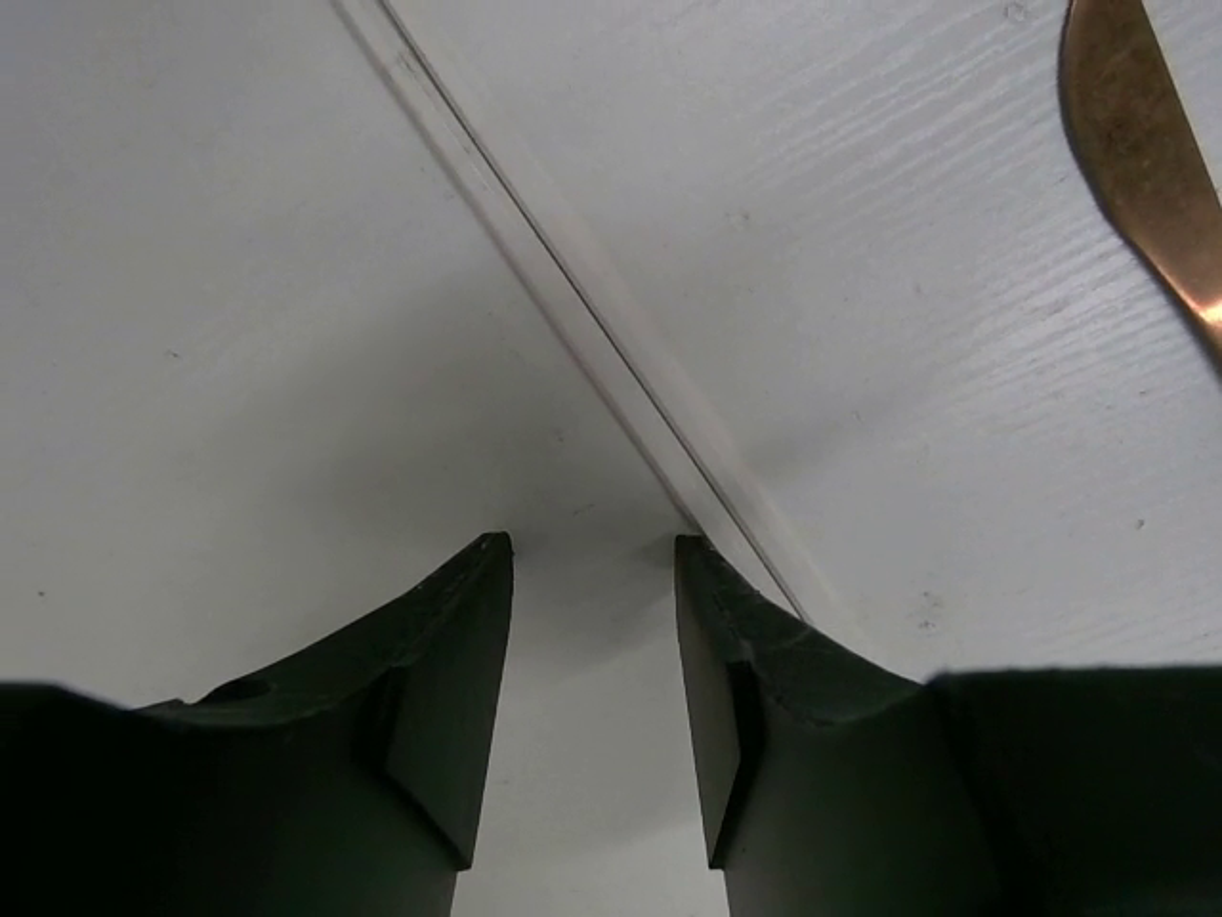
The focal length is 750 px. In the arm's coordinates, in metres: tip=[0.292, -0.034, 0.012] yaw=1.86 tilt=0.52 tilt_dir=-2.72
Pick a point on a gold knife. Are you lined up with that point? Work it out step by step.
Gold knife: at (1131, 132)
Going straight down, the gripper lands at: (588, 544)
Offset right in the image ≈ 0.087 m
Offset up in the image ≈ 0.076 m
Image right, in the arm's axes = (cos(yaw), sin(yaw)) = (cos(1.86), sin(1.86)) = (-0.285, 0.958)
Image up, in the arm's axes = (-sin(yaw), cos(yaw)) = (-0.958, -0.285)
Move = offset right × image right + offset up × image up = 0.087 × (-0.285, 0.958) + 0.076 × (-0.958, -0.285) = (-0.098, 0.062) m
Target = tip + move = (0.292, -0.034) + (-0.098, 0.062) = (0.194, 0.028) m
Length of the move = √((-0.098)² + 0.062²) = 0.116 m
Lined up (within 0.02 m)? 0.116 ≥ 0.02, so no
